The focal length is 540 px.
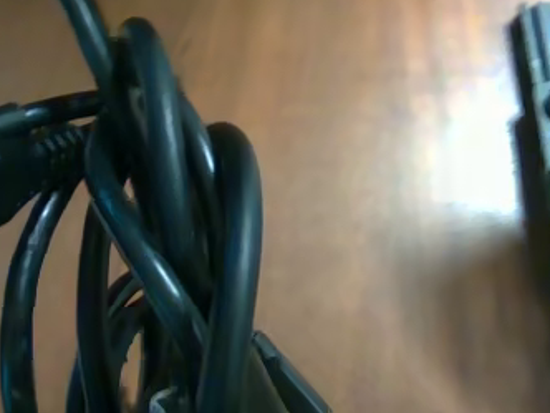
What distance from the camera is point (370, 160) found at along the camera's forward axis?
0.48 metres

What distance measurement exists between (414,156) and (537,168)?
3.83 inches

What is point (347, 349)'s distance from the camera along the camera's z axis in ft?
1.35

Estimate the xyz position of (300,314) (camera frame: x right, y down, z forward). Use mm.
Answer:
(18, 83, 426)

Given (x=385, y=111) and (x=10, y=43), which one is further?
(x=10, y=43)

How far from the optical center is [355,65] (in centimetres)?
52.9

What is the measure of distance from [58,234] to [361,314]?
27.4 centimetres

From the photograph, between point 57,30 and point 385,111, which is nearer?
point 385,111

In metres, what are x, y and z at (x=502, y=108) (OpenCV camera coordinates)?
(0.200, -0.087, 0.493)

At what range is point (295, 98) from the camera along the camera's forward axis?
51.9 centimetres

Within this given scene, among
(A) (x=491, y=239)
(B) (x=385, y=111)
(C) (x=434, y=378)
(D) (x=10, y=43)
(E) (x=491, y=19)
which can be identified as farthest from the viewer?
(D) (x=10, y=43)

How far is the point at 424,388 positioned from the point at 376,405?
36 mm

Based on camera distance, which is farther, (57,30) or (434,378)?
(57,30)

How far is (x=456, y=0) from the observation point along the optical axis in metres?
0.55

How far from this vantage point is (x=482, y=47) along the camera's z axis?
52.5 centimetres

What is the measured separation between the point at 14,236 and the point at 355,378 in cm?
32.5

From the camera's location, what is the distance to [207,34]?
56.7 centimetres

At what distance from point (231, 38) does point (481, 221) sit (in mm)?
305

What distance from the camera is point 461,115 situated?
1.618 ft

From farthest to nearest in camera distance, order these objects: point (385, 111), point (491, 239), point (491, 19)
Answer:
1. point (491, 19)
2. point (385, 111)
3. point (491, 239)

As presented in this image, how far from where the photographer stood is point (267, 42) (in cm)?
55.3

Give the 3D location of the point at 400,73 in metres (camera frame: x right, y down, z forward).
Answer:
(0.117, -0.127, 0.520)

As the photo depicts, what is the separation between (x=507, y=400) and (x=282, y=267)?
183mm
